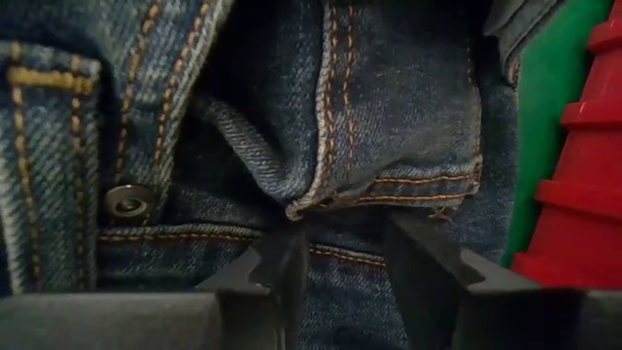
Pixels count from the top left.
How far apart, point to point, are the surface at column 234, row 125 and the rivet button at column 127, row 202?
3.2 cm

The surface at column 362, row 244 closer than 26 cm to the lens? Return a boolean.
true

